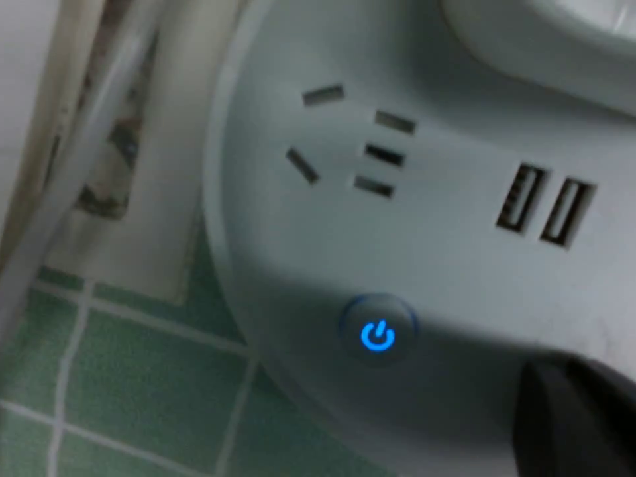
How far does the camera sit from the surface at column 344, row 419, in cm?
approximately 13.0 cm
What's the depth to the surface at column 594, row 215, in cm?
approximately 11.1 cm
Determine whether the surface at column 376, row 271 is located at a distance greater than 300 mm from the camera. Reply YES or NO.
NO
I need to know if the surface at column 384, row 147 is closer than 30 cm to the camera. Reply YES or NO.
YES
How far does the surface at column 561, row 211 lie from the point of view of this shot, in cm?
approximately 11.2 cm
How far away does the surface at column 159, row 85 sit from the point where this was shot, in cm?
approximately 14.1 cm
